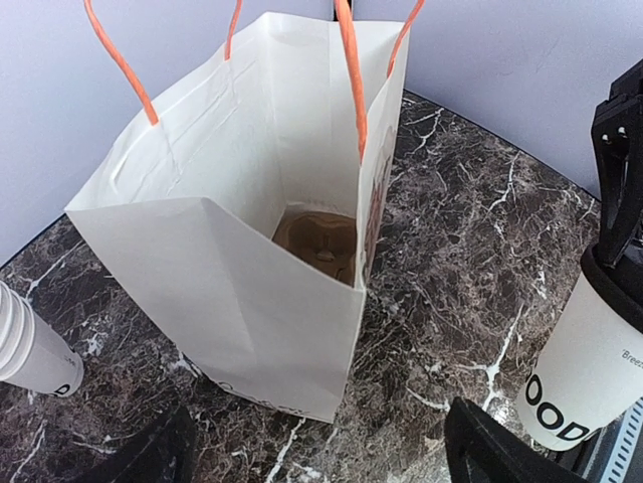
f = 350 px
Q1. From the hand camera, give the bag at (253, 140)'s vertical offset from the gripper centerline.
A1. 2.2 inches up

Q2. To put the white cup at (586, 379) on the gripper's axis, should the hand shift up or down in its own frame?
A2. down

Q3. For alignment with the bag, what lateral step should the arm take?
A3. 2.0 inches left

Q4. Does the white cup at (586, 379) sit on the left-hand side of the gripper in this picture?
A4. no

